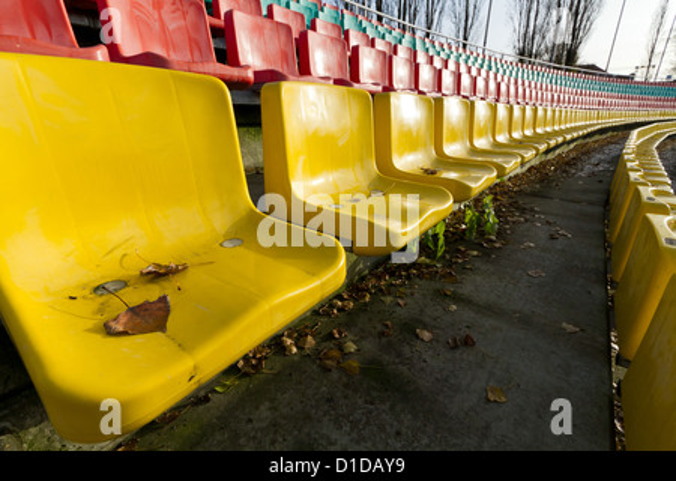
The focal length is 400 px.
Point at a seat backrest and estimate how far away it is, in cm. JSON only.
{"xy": [317, 139], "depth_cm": 107.6}
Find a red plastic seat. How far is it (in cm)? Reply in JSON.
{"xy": [262, 48], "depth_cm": 176.3}
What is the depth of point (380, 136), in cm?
137.1
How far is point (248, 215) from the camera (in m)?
0.888
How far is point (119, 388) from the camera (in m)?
0.497
